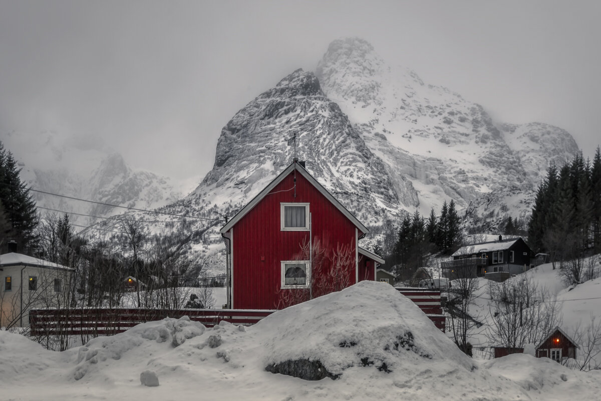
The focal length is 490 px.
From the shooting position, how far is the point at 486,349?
38.2 metres

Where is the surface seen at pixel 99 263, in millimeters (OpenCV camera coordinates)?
(-10984, 3469, 26578)

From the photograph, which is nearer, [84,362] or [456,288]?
[84,362]

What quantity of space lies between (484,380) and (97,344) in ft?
23.6

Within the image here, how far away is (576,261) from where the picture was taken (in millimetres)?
68312

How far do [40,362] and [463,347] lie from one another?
1766cm

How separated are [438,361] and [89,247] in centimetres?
5235

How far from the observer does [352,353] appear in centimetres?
836

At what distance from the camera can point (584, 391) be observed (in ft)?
28.8

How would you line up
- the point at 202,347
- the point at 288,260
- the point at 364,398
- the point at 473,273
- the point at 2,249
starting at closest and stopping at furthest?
the point at 364,398 → the point at 202,347 → the point at 288,260 → the point at 2,249 → the point at 473,273

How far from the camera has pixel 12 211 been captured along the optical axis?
53750mm

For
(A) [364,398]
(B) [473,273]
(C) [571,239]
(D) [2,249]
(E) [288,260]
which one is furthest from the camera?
(C) [571,239]

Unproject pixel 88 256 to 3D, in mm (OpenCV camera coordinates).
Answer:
(-11096, 2948, 25391)

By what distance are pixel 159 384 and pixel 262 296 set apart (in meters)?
16.0

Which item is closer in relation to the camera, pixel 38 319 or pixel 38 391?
pixel 38 391

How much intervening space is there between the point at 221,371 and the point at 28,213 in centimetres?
5556

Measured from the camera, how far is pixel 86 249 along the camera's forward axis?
112 feet

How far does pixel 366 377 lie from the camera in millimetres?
7941

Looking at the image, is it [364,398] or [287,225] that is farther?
[287,225]

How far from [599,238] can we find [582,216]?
14.1 feet

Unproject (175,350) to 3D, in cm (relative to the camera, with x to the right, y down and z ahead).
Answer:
(-239, 285, 924)

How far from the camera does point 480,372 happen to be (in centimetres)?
848

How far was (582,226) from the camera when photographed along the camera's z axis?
7888cm
